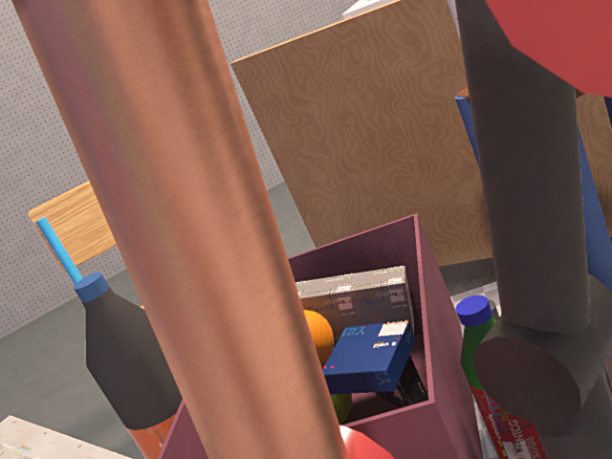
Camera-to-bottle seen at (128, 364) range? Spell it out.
seventy centimetres
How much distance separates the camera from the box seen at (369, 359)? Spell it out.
seventy-three centimetres
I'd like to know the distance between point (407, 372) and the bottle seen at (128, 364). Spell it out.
thirty centimetres
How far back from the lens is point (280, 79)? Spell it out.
one hundred ten centimetres
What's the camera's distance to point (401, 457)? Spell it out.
fifty-eight centimetres
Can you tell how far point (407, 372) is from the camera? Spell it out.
eighty centimetres
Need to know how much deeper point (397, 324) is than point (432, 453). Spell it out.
twenty centimetres
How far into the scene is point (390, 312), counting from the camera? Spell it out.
eighty centimetres
